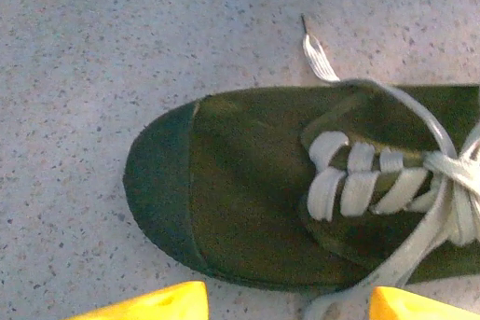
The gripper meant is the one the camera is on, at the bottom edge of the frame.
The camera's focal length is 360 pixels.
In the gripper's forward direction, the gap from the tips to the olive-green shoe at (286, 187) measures 7.1 centimetres.
